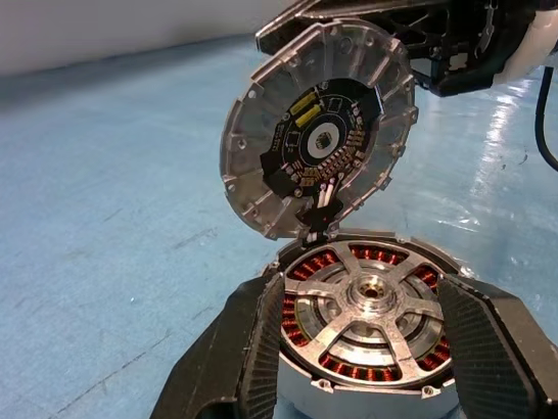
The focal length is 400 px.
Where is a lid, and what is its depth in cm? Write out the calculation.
Location: (317, 132)
Edge pixels: (231, 205), (405, 55)
Size in pixels = √((405 - 231)² + (205 - 55)²) = 230 px
Actual size ≈ 8.2 cm
Depth = focal length · actual size / size in pixels = 400 · 8.2 / 230 = 14.3 cm
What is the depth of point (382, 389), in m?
0.131
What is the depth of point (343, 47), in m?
0.124
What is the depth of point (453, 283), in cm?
10.4
